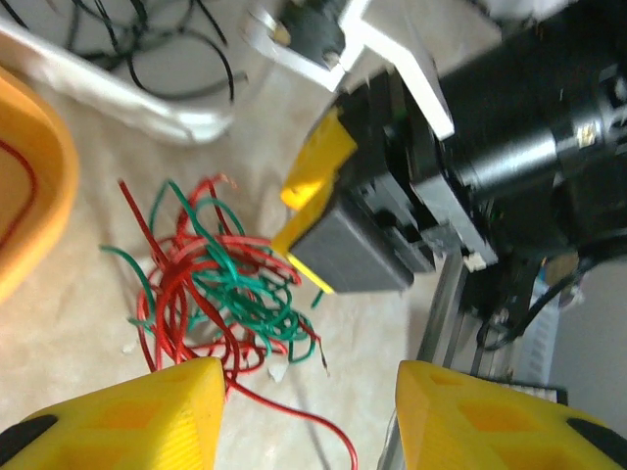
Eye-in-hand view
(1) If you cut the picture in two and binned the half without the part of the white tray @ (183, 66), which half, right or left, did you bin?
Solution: right
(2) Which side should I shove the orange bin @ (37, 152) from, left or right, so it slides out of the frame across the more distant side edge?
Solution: left
